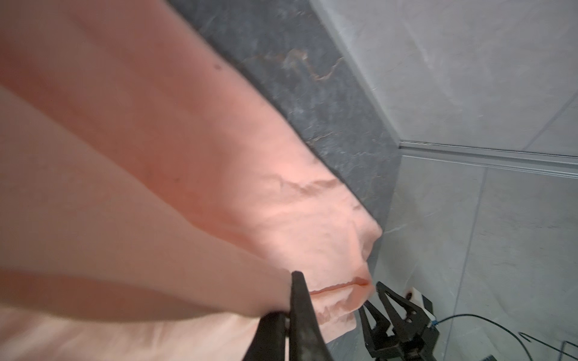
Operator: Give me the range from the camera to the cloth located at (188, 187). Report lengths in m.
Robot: The cloth located at (188, 187) sits about 0.130 m away.
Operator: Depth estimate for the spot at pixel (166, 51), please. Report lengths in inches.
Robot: Estimated at 4.3 in.
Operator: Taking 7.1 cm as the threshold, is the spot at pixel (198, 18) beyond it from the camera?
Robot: Yes
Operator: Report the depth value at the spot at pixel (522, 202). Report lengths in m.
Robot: 0.444 m from the camera.
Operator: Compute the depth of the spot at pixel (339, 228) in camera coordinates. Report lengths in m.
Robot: It's about 0.305 m away.
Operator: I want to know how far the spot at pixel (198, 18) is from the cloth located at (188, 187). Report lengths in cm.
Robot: ~9.5 cm
